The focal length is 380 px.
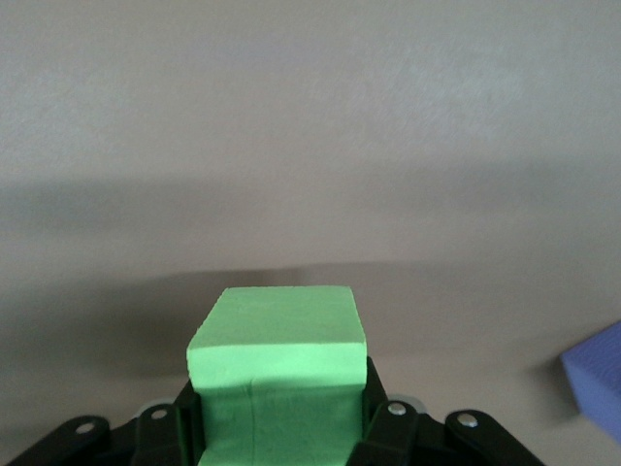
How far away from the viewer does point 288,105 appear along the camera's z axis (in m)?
0.215

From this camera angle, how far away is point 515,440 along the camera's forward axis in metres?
0.097

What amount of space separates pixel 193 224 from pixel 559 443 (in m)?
0.324

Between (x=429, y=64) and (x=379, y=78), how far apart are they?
30 mm

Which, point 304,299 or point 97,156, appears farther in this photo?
point 97,156

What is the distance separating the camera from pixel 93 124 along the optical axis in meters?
0.208

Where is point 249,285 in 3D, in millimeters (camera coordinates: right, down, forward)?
(-40, 33, 238)

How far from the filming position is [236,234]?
0.230m

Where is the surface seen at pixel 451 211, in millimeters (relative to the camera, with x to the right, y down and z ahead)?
(89, -15, 240)

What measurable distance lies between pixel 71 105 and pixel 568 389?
38.7 cm

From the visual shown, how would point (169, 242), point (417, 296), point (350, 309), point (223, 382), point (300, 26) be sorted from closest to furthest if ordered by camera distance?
point (223, 382) → point (350, 309) → point (300, 26) → point (169, 242) → point (417, 296)

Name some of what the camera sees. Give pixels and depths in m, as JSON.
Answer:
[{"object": "green block", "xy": [277, 374], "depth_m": 0.121}]

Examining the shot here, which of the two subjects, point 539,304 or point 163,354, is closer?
point 163,354

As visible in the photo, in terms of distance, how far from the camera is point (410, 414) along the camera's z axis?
11.0 centimetres

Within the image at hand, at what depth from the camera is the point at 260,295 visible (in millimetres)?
165

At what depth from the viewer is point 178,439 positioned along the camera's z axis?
0.096 metres

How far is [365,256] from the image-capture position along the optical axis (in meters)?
0.241

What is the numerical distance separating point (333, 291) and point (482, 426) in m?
0.082
